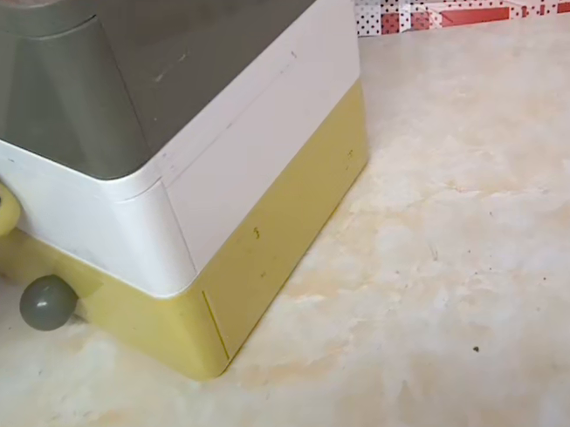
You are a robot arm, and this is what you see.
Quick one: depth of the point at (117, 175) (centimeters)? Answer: Its depth is about 23.8 centimeters.
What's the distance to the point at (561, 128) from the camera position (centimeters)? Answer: 44.7 centimeters.
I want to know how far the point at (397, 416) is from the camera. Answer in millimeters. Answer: Approximately 318 millimeters.
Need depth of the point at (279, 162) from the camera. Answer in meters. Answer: Roughly 0.335 meters from the viewpoint.
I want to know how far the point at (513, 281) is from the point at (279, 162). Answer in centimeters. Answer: It's about 16.3 centimeters.
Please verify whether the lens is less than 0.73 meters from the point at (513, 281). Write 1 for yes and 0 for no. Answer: 1
